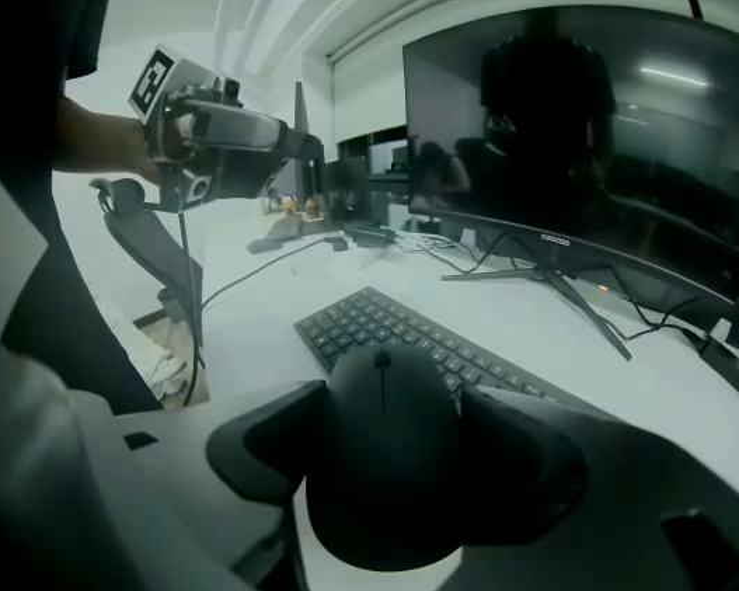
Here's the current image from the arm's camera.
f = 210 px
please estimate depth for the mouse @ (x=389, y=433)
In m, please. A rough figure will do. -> 0.08 m from the camera.
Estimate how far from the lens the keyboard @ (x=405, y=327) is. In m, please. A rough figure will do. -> Looks like 0.25 m.
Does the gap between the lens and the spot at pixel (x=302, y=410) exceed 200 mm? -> No
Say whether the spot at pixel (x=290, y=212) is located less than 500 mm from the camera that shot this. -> No
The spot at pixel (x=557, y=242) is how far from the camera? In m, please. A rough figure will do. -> Around 0.24 m.
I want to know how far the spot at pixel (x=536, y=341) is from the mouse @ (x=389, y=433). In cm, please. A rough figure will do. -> ~25 cm
